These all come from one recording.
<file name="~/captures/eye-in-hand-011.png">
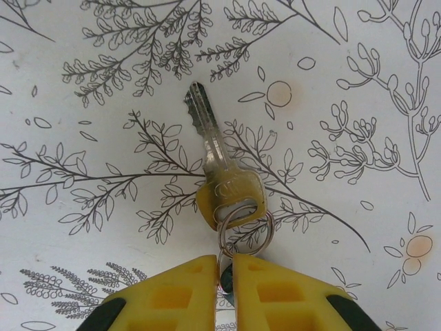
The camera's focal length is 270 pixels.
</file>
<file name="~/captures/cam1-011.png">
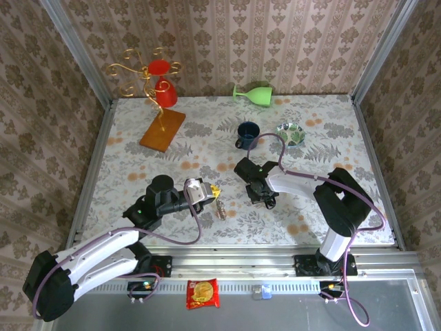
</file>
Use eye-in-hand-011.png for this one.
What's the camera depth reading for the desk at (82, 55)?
81 mm.
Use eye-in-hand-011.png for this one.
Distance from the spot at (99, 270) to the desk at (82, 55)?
Estimated: 74 mm.
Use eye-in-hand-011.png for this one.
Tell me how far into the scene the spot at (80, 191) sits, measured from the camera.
91 mm from the camera.
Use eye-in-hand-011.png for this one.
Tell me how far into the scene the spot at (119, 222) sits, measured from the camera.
Roughly 95 mm.
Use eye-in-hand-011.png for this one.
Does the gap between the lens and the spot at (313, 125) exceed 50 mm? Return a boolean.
true
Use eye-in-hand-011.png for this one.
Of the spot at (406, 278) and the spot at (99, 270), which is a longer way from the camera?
That's the spot at (406, 278).
